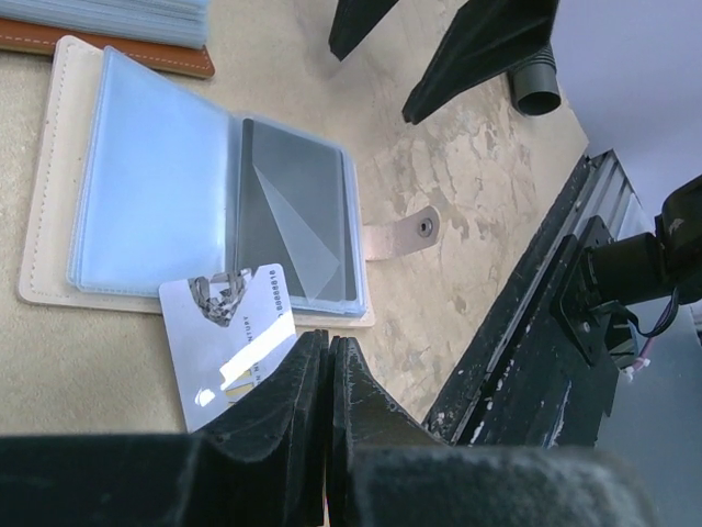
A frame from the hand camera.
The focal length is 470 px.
(1) In three-dimensional space, how far apart are pixel column 572, row 374 and pixel column 622, row 367?
1. 10.9 cm 2. 6.6 cm
Solution: 1
(2) What's the camera depth reading for pixel column 229, row 331?
1. 19.3 cm 2. 11.9 cm 3. 31.3 cm 4. 50.7 cm
Solution: 1
(3) How far apart, point to point, are pixel column 3, row 429 and pixel column 661, row 30?
1. 44.3 cm 2. 74.1 cm
Solution: 2
(4) How much further from the lens than pixel column 572, row 374 is pixel column 622, row 367?
1. 7.0 cm 2. 3.4 cm
Solution: 1
(5) Depth estimate for pixel column 467, row 275, please.
1. 74.2 cm 2. 50.5 cm 3. 34.3 cm 4. 23.3 cm
Solution: 3
